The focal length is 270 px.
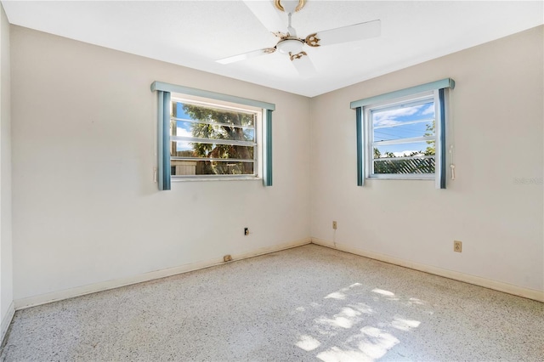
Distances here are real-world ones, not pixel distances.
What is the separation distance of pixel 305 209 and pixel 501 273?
249 centimetres

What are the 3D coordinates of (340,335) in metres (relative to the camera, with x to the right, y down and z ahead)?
(0.48, 1.08, 1.90)

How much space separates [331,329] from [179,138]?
98.6 inches

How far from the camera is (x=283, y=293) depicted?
257 cm

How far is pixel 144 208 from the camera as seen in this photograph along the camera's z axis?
289 cm

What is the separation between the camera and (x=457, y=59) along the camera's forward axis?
9.23 feet

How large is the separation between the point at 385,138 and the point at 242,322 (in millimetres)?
2790

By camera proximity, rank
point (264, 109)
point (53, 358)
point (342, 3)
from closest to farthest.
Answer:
point (53, 358), point (342, 3), point (264, 109)

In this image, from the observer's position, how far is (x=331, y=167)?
412 centimetres

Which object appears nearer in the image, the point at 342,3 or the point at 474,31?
the point at 342,3

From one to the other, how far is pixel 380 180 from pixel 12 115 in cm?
381

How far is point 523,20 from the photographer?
88.7 inches

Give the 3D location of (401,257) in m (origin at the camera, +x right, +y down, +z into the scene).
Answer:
(1.58, 0.93, 3.31)

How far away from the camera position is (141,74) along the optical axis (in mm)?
2875

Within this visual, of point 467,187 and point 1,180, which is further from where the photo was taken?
point 467,187

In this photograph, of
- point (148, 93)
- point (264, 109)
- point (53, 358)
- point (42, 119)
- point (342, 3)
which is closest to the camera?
point (53, 358)

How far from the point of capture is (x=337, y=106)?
401 centimetres

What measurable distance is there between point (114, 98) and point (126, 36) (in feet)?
1.97

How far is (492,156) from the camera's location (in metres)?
2.60

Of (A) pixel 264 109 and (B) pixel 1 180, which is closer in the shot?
(B) pixel 1 180

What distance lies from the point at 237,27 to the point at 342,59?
4.13 ft

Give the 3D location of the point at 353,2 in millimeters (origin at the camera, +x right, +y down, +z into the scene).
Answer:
(597, -1311, 1999)

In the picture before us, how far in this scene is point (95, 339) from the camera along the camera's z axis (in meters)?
1.84
